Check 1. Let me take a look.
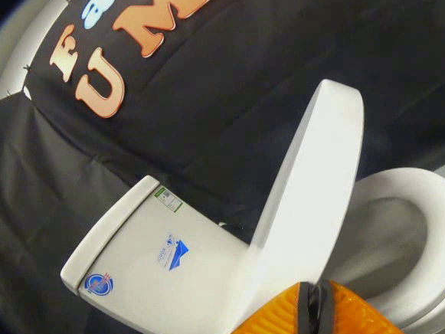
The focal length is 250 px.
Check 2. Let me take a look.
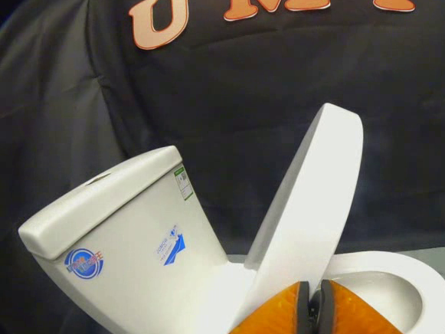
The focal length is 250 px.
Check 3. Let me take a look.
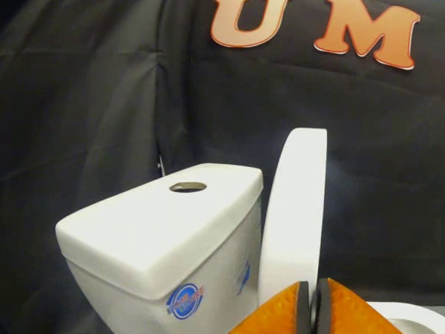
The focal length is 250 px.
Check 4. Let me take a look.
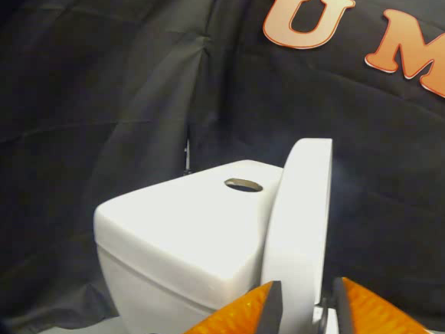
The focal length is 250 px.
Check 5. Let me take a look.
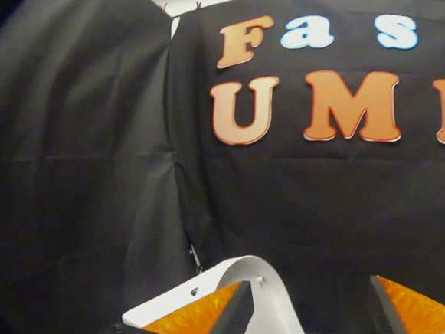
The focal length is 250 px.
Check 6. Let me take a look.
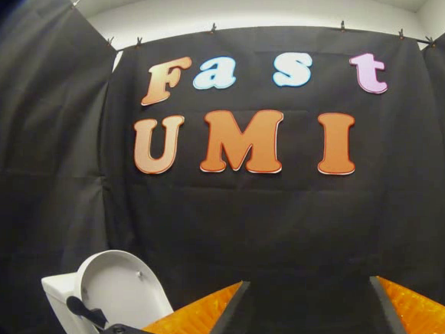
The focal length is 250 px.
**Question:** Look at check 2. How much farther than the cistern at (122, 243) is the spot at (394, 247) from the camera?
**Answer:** 628 mm

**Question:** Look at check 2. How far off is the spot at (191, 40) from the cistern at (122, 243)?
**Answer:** 1001 mm

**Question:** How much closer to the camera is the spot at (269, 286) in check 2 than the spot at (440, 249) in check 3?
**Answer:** 658 mm

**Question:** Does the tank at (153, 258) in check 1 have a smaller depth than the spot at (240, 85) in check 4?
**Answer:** yes

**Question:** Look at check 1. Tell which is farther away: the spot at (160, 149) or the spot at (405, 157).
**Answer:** the spot at (160, 149)

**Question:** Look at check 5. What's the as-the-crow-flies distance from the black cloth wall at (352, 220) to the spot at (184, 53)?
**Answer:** 1503 mm

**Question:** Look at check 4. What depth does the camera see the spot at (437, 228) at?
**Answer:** 739 mm

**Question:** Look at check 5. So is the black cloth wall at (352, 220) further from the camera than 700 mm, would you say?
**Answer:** yes

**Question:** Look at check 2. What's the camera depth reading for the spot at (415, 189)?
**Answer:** 876 mm

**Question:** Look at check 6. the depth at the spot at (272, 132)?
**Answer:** 1233 mm

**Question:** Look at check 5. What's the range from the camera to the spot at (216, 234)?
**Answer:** 1380 mm

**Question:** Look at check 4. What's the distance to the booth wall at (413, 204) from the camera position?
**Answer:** 789 mm

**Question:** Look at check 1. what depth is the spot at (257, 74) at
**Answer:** 951 mm

